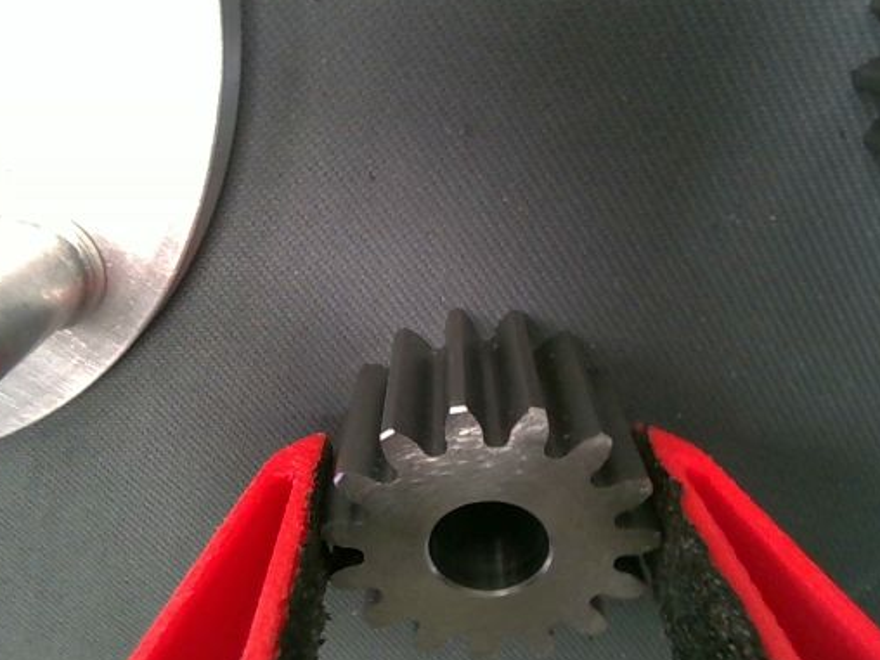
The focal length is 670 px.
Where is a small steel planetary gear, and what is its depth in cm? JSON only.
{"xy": [492, 485], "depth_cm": 7.8}
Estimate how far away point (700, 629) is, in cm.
7.0
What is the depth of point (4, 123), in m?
0.07
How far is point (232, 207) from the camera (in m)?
0.09
